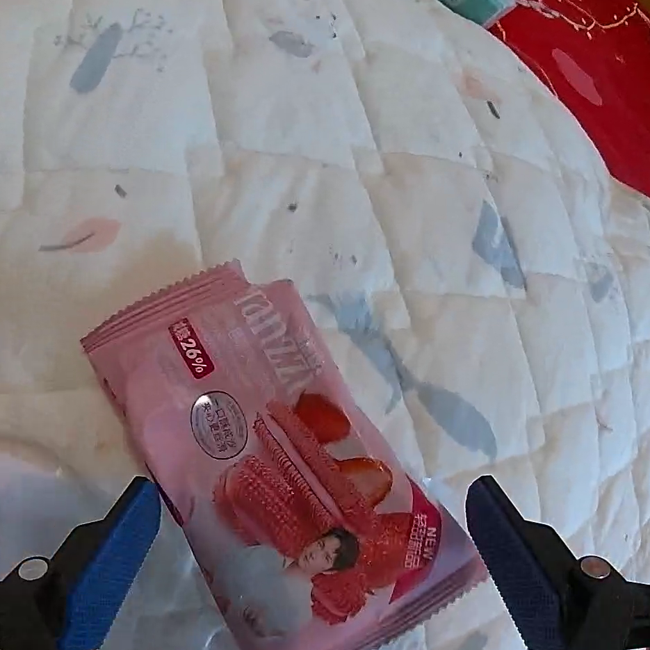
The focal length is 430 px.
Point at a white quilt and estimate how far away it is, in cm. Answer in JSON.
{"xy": [131, 105], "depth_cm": 13.5}
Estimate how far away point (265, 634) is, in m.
0.101
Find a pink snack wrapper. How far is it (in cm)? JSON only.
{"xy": [324, 554], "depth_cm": 11.0}
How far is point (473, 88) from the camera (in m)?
0.221
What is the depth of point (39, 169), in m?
0.119
